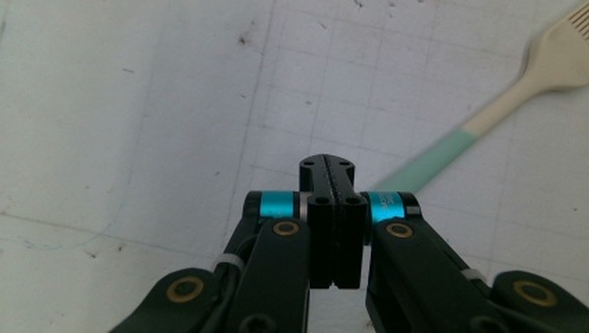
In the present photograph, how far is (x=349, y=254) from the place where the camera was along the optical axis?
7.5 cm

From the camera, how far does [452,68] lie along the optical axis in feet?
0.476

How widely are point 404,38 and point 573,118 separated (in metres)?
0.090

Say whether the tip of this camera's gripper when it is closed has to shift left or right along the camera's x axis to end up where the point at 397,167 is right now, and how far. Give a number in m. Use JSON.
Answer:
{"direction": "right", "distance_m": 0.040}

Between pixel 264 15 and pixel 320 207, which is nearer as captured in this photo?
pixel 320 207

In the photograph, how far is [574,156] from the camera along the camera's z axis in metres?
0.144

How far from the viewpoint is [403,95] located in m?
0.145

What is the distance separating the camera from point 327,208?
7.4 cm

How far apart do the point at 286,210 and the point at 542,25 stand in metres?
0.162

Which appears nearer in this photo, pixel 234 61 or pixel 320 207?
pixel 320 207

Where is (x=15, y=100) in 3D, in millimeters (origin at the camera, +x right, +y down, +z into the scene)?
(-134, -31, 143)

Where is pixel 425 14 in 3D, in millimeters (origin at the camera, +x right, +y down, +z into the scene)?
(64, -74, 146)

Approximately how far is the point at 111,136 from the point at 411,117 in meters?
0.144

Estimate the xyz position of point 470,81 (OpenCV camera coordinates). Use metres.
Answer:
(0.085, -0.041, 0.145)

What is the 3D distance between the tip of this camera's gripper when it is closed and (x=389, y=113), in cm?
5.8

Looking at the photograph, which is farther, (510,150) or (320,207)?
(510,150)

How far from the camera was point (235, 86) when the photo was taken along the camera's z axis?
144 mm

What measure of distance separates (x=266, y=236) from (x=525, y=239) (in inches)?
5.55

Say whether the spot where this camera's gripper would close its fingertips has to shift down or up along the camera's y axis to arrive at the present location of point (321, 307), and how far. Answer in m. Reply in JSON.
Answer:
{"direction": "down", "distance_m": 0.059}

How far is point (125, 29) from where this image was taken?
0.475 ft

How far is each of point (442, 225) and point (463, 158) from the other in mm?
33

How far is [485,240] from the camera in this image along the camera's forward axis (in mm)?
143

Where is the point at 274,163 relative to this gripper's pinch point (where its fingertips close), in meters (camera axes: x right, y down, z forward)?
(-0.019, -0.009, 0.030)

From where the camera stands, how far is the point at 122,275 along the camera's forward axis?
0.141 metres

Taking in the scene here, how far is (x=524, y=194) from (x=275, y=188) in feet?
0.391
